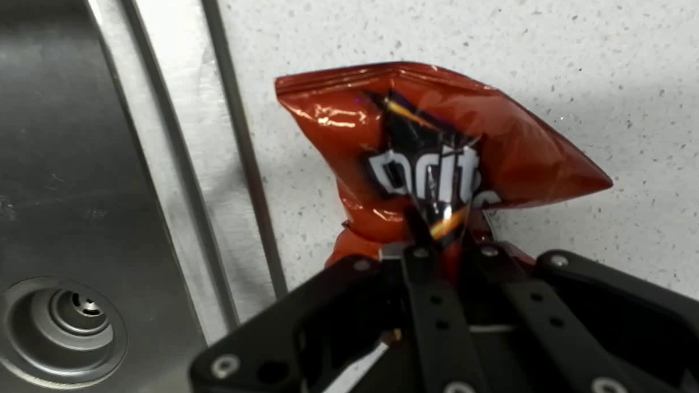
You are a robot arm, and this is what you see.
**What is the depth value of the packet located at (437, 142)?**
5.3 inches

**ok so pixel (241, 345) and pixel (245, 201), which one is further away from the camera in this shot**
pixel (245, 201)

**Pixel (682, 27) further away than pixel (608, 205)? Answer yes or no.**
no

**which is deeper pixel (670, 86) or pixel (27, 39)**
pixel (27, 39)

**Compute the norm of the vector from pixel (27, 39) to the packet located at (437, 142).**
11.3 inches

**how far away is pixel (630, 149) from the camera in this shot**
8.5 inches

**Can you measure pixel (670, 86) to pixel (241, 345)?**
9.1 inches

